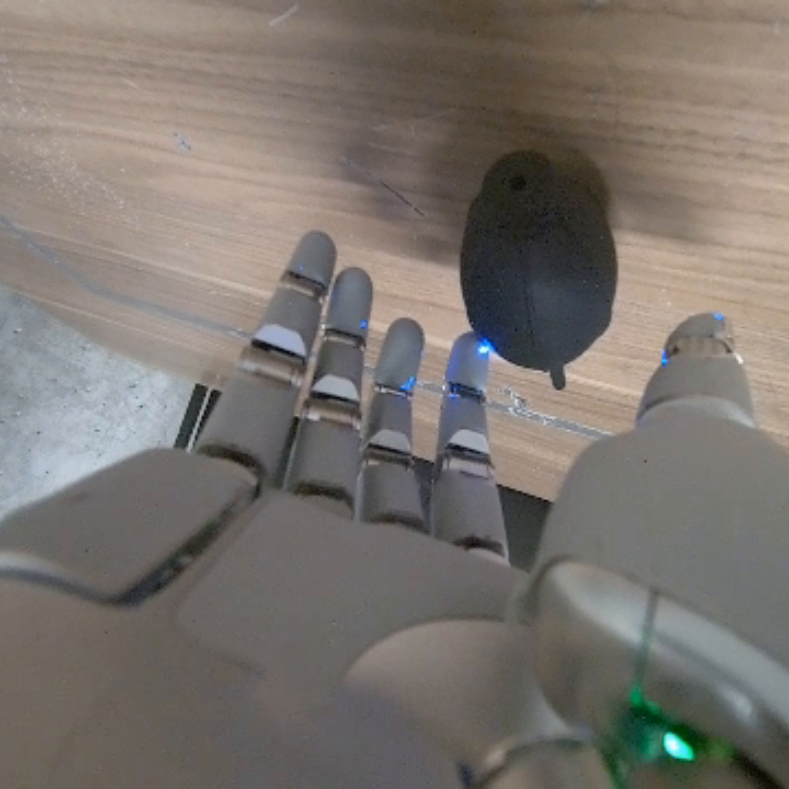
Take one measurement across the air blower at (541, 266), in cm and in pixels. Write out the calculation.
Physical size ≈ 4.8 cm
Edges: (465, 224), (611, 305)
Size in pixels = √((611 - 465)² + (305 - 224)²) = 167 px
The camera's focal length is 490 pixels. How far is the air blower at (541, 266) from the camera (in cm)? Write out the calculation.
Distance from the camera = focal length · physical size / size in pixels = 490 · 4.8 / 167 = 14.1 cm
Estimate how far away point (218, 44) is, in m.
0.160
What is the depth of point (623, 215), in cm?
16.5
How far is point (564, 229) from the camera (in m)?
0.129
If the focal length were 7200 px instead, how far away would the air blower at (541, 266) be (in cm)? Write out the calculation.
Distance from the camera = focal length · physical size / size in pixels = 7200 · 4.8 / 167 = 206.9 cm
